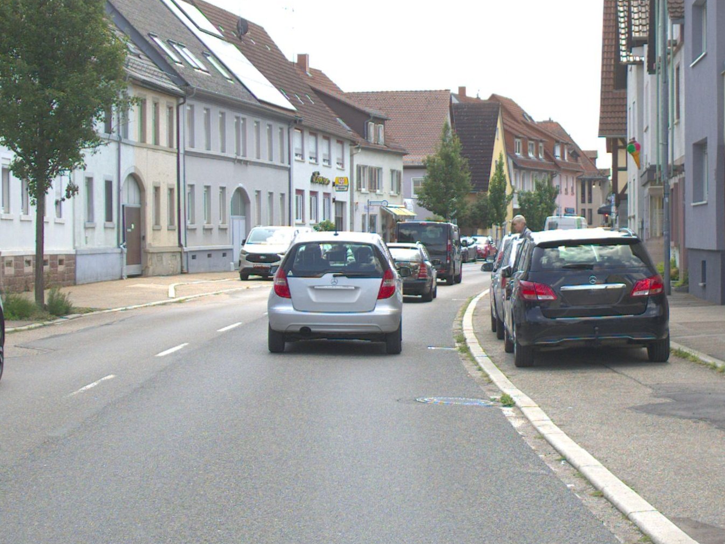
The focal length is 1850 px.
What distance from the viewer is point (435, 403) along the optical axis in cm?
1684

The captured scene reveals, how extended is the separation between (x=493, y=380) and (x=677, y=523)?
32.7ft

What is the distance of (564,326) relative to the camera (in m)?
20.5

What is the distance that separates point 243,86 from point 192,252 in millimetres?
10852

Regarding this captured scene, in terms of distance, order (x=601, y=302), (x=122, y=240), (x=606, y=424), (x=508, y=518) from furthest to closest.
(x=122, y=240) → (x=601, y=302) → (x=606, y=424) → (x=508, y=518)

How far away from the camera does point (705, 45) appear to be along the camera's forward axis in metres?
39.4

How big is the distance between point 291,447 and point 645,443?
2628 mm

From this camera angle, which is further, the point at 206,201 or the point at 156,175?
the point at 206,201

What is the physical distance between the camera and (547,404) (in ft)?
54.5

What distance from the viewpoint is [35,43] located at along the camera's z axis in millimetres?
36985

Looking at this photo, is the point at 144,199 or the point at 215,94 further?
the point at 215,94

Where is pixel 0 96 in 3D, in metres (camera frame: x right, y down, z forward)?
(-7.31, -3.50, 37.33)

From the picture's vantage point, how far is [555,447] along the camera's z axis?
44.9 ft

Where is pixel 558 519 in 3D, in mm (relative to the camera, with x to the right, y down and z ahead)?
(1081, 1355, 10193)

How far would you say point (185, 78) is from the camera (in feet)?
223

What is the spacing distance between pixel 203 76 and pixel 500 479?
58.8 m

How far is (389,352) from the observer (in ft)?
80.2

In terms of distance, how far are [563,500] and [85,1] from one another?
92.2 ft

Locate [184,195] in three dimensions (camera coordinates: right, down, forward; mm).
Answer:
(-6533, -2801, 68017)

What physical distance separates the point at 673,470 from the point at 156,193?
2088 inches

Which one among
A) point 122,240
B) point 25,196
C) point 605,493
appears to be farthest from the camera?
point 122,240

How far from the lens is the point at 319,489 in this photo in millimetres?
11323

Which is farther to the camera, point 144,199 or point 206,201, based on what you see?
point 206,201
